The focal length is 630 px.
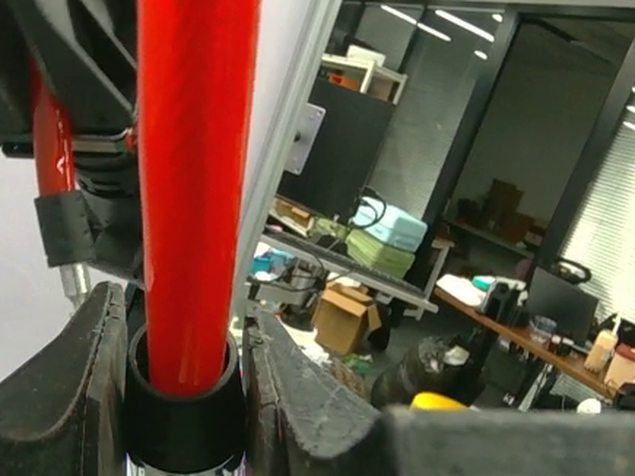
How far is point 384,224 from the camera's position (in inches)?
189.51

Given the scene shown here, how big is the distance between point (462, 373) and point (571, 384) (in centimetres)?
87.4

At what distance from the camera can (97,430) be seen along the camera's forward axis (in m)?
0.086

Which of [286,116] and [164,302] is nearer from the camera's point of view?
[164,302]

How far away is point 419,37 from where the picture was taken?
5.381m

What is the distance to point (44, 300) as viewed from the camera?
809 mm

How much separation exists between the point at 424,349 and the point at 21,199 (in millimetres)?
2956

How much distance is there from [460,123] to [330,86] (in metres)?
4.126

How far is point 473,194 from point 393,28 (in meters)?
1.599

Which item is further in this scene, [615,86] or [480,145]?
[480,145]

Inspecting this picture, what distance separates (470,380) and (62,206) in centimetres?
335.4

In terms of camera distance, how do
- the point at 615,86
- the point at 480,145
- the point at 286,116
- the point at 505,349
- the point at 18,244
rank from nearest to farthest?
the point at 18,244 → the point at 286,116 → the point at 505,349 → the point at 615,86 → the point at 480,145

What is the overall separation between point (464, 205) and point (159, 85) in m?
5.101

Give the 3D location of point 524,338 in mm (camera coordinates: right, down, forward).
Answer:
(867, 428, 2894)

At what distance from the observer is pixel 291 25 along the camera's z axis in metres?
0.882

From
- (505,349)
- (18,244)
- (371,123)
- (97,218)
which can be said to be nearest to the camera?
(97,218)

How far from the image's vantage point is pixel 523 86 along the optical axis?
4.950 meters

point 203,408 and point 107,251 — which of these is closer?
point 203,408

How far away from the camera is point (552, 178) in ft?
15.564

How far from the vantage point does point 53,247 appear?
205 millimetres

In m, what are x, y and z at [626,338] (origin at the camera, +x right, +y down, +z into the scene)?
(1.173, 0.386, 2.672)

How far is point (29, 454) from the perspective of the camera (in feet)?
0.187

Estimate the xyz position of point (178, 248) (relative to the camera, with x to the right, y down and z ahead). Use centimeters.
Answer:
(-2.0, 0.2, 9.0)
